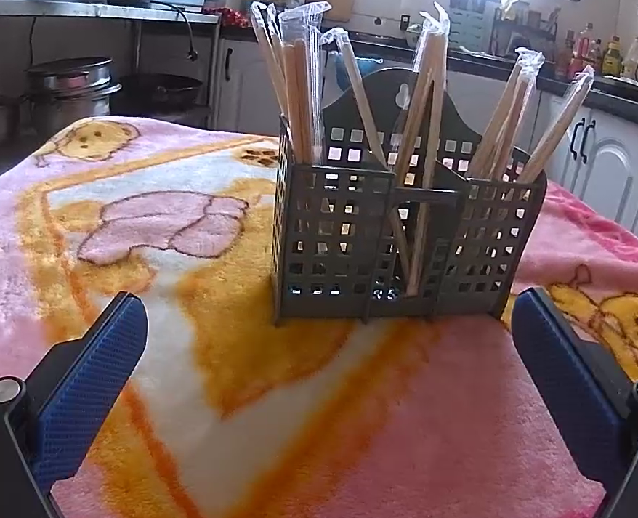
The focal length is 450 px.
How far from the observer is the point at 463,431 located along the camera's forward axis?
0.22 m

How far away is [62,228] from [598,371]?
1.287 ft

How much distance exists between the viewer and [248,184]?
1.667ft

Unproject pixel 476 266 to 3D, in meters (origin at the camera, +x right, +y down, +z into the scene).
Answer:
(0.110, 0.008, 0.302)

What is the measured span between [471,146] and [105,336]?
310mm

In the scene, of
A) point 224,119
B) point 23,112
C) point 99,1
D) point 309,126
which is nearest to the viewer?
point 309,126

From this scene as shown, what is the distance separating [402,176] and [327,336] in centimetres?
12.7

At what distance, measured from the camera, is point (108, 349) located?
0.10 metres

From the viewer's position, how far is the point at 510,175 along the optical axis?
12.30 inches

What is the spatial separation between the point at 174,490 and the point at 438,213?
22.2 cm

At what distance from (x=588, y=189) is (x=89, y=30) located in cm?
168.8

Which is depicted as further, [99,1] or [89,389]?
[99,1]

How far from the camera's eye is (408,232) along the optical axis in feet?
0.97

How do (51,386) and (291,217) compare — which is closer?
(51,386)

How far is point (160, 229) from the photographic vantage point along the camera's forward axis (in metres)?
0.38

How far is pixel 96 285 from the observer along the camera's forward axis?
29.0 cm

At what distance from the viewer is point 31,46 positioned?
1024 mm

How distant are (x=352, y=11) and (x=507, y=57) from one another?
781 millimetres

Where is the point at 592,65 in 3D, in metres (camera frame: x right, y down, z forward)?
(1.170, -0.764, 1.508)

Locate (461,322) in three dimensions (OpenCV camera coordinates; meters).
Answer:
(0.102, 0.049, 0.314)

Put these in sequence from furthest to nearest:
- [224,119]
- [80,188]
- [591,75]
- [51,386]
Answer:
1. [224,119]
2. [80,188]
3. [591,75]
4. [51,386]

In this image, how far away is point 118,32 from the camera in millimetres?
1442

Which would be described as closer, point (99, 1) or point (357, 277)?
point (357, 277)
